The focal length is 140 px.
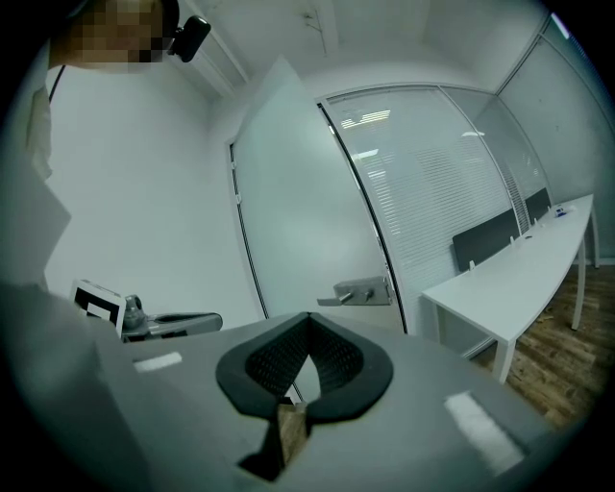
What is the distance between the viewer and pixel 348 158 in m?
0.855

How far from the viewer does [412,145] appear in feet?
2.498

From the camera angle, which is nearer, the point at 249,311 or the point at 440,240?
the point at 440,240

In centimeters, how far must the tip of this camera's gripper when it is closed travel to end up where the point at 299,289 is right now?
80.3

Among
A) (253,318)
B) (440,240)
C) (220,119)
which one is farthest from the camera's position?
(220,119)

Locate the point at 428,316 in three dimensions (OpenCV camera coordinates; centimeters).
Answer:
(72.2, 46.0, 68.4)

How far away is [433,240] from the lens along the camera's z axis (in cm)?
71.6

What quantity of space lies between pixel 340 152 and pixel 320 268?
2.526 feet

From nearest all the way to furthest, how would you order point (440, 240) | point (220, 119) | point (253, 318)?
point (440, 240) → point (253, 318) → point (220, 119)

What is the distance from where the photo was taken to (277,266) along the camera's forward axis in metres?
0.905

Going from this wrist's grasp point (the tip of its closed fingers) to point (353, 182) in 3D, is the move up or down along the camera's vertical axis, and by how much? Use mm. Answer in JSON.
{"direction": "up", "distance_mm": 422}

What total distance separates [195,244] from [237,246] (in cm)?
27.4

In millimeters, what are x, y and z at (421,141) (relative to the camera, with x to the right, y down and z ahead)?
(782, -703, 747)

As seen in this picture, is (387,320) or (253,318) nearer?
(387,320)

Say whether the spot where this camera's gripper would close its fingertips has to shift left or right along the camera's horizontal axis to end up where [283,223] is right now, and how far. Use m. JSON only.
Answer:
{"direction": "left", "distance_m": 0.160}

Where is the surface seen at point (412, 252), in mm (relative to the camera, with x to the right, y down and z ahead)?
(597, 62, 741)

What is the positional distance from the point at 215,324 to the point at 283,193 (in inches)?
34.86

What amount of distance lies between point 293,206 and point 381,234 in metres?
0.562

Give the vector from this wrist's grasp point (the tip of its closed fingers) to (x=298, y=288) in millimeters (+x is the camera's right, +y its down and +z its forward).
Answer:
(-66, 239, 763)

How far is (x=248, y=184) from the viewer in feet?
3.238

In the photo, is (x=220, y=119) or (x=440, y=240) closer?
(x=440, y=240)

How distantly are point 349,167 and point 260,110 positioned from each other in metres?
1.034

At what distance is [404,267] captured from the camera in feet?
2.444

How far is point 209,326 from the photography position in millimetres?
140

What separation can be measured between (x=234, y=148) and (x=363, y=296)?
1413 millimetres

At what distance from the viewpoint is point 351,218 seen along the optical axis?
0.833m

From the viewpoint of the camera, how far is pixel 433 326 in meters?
0.665
